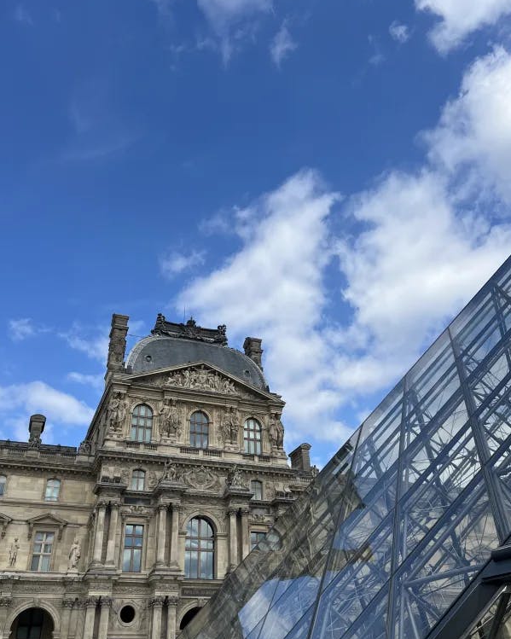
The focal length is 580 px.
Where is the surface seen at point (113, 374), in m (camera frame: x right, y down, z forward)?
(-8.40, 3.30, 34.05)

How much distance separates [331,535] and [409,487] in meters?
2.17

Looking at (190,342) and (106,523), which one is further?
(190,342)

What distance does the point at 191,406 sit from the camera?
35.6 metres

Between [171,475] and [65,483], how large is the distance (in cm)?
592

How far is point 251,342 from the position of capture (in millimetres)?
43568

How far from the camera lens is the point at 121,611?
2879cm

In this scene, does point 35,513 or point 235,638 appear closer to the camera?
point 235,638

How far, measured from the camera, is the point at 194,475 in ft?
109

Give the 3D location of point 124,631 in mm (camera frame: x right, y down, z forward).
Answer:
(-6427, 15268, 28303)

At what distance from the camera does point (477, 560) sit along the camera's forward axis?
6538mm

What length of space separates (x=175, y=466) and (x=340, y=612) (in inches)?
1014

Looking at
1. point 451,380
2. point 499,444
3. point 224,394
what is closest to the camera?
point 499,444

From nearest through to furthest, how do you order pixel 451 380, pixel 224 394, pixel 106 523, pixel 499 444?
1. pixel 499 444
2. pixel 451 380
3. pixel 106 523
4. pixel 224 394

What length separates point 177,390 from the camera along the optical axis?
116ft

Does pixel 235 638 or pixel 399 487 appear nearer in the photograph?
pixel 399 487

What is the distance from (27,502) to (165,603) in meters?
8.97

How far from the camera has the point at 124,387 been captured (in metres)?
34.2

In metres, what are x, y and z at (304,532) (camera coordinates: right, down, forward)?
(1.00, 4.42, 12.03)

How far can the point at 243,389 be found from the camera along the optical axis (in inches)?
1473

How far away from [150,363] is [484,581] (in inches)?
1284

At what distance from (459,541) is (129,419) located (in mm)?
28772

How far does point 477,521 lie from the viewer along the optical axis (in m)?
6.88
